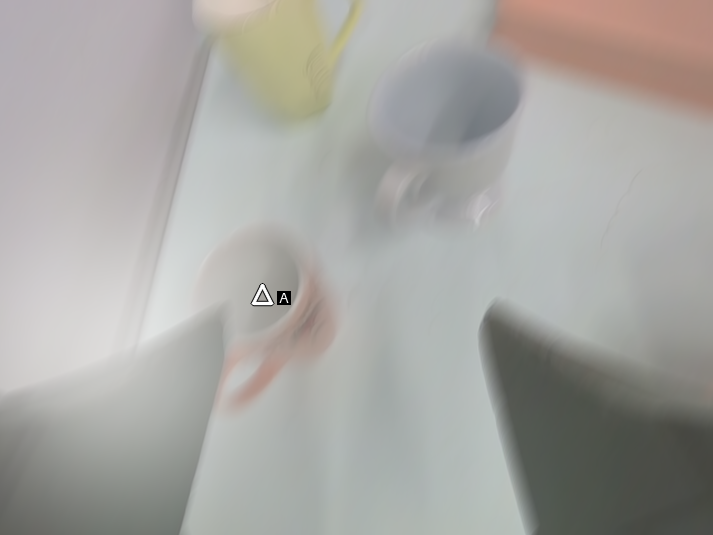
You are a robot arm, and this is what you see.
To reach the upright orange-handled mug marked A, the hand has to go left.
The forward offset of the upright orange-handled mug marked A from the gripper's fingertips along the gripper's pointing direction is 75 millimetres.
